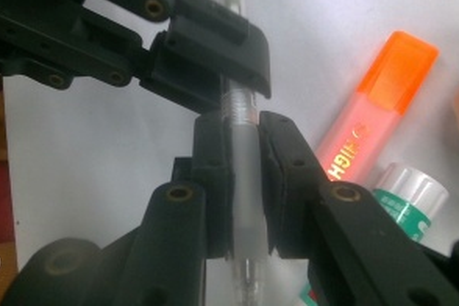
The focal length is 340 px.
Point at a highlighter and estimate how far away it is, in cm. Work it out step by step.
Position in the image: (372, 111)
Edge pixels: (353, 95), (398, 122)
Apparent span = sqrt((398 - 353)^2 + (122 - 95)^2) = 52 px
Real span: about 2.3 cm
Depth = focal length * real span / apparent span = 340 * 2.3 / 52 = 15.0 cm
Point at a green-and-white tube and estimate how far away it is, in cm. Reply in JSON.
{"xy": [411, 195], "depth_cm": 13.3}
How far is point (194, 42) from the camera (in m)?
0.100
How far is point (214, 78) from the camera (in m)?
0.127
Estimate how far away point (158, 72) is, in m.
0.116
